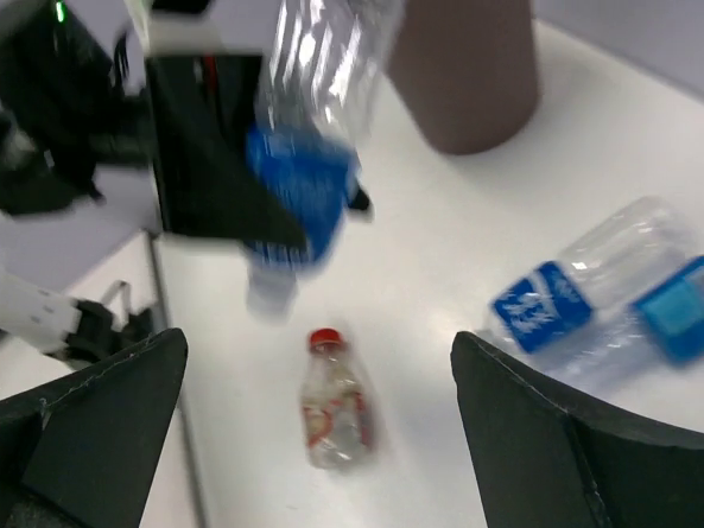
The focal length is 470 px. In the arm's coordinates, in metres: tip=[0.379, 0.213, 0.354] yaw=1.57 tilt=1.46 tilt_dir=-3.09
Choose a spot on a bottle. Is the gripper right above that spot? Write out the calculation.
Bottle: at (336, 421)
Where the gripper would land: (503, 491)
Offset right in the image: about -0.141 m
Offset up in the image: about 0.068 m
Image right, in the arm's axes = (cos(yaw), sin(yaw)) = (cos(1.57), sin(1.57)) = (0.001, 1.000)
Image up, in the arm's axes = (-sin(yaw), cos(yaw)) = (-1.000, 0.001)
Move = offset right * image right + offset up * image up = -0.141 * (0.001, 1.000) + 0.068 * (-1.000, 0.001) = (-0.068, -0.141) m
Target = tip + move = (0.379, 0.213) + (-0.068, -0.141) = (0.311, 0.072) m
Length of the move = sqrt((-0.068)^2 + (-0.141)^2) = 0.157 m
Lined up (within 0.02 m)? 0.157 >= 0.02, so no
